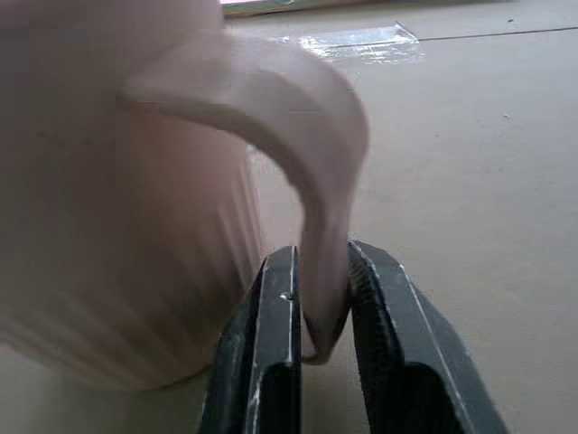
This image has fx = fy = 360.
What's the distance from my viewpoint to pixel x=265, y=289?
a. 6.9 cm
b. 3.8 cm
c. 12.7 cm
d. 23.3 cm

a.

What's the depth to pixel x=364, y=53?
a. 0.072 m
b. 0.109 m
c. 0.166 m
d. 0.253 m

d.

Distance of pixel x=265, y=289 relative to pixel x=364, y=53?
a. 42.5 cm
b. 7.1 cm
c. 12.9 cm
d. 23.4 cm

d.

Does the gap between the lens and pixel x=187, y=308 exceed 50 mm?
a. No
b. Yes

b.

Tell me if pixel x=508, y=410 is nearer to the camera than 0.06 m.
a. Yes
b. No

b.

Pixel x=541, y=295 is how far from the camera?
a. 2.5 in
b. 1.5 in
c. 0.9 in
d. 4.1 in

d.

